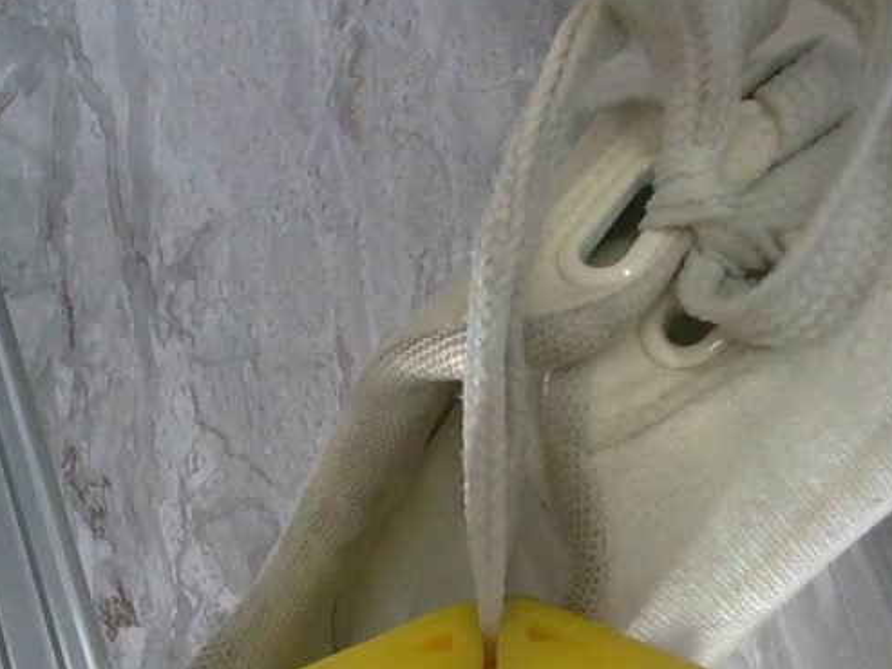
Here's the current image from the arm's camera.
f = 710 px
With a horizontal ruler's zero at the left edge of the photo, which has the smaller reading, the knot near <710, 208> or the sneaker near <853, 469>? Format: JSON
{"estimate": "the knot"}
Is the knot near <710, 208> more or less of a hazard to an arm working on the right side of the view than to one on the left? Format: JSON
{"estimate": "more"}
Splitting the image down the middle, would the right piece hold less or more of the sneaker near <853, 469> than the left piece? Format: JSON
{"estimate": "more"}
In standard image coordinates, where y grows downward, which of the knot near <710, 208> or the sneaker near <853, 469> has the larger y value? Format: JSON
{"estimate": "the sneaker"}
